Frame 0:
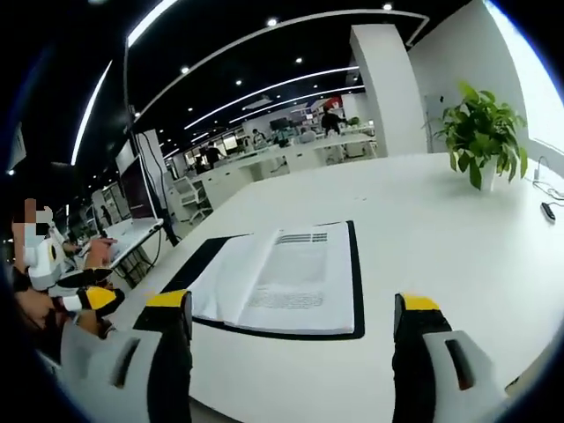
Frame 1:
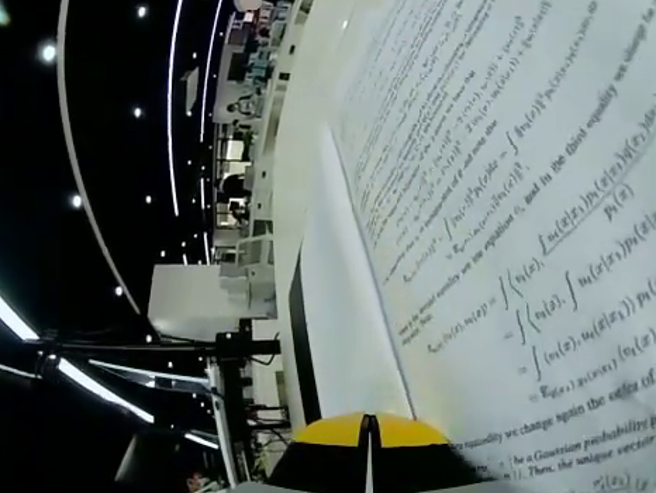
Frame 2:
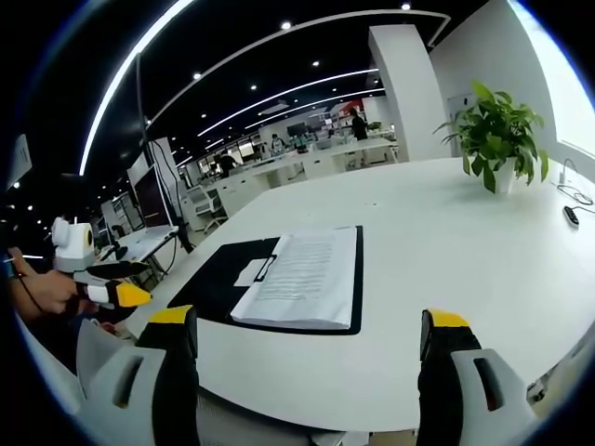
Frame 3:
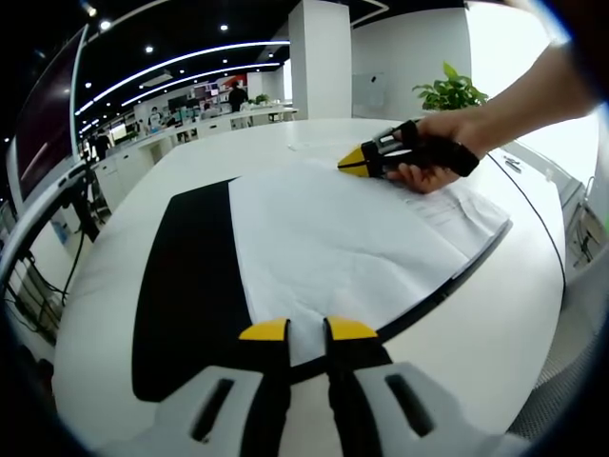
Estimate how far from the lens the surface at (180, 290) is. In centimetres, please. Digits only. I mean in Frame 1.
421

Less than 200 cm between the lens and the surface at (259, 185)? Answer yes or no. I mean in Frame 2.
no

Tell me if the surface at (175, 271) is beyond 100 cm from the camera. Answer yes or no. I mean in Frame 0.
no

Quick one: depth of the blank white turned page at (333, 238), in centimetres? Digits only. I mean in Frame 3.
19

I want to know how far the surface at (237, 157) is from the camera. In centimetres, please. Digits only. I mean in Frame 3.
44

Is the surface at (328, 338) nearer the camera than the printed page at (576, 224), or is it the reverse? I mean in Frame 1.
printed page at (576, 224)

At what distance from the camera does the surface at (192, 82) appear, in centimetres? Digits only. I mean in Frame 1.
503

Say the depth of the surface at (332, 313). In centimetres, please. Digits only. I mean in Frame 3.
13

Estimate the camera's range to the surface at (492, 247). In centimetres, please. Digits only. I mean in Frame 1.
6

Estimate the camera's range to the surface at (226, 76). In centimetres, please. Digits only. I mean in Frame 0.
312

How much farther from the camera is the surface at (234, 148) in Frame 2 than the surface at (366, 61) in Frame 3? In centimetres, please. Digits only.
311

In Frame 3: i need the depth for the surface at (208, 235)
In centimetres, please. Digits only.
20

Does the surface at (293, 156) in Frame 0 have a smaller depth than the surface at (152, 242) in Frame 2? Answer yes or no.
no

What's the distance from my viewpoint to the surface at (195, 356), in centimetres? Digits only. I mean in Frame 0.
21

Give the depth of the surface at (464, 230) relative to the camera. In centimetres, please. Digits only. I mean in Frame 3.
17

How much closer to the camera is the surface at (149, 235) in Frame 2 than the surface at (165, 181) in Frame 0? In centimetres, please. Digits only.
245

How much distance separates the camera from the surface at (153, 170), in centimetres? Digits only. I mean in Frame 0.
345

